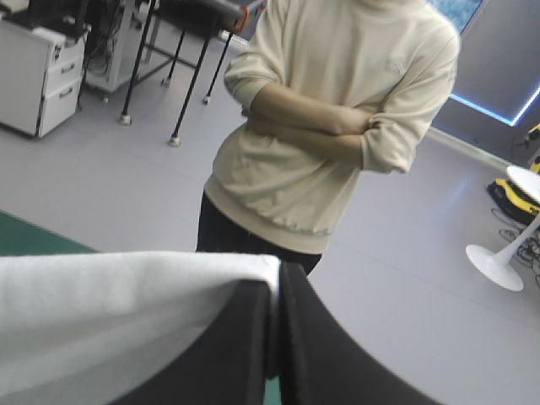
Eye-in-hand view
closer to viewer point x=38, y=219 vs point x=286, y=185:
Point x=286, y=185.
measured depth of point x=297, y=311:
90 millimeters.
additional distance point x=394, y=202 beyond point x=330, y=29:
2616 millimeters.
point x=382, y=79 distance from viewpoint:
893 millimeters.
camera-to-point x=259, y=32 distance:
940 millimeters.
